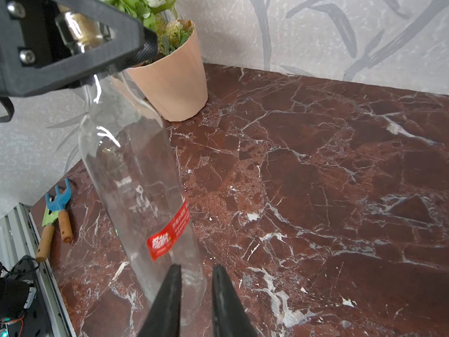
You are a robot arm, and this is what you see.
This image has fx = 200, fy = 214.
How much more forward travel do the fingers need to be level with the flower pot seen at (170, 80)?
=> 43.7 cm
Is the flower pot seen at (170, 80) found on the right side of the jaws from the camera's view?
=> No
